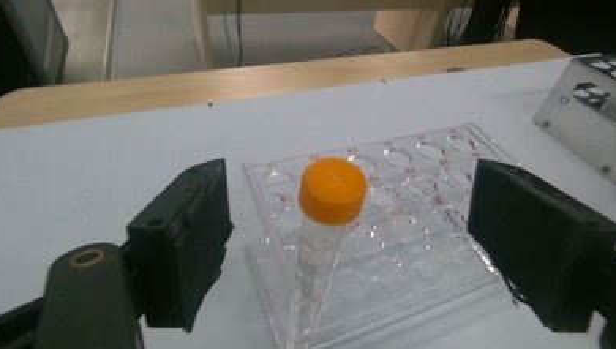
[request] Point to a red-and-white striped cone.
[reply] This image doesn't seem to have a red-and-white striped cone in it.
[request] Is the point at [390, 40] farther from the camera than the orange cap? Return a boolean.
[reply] True
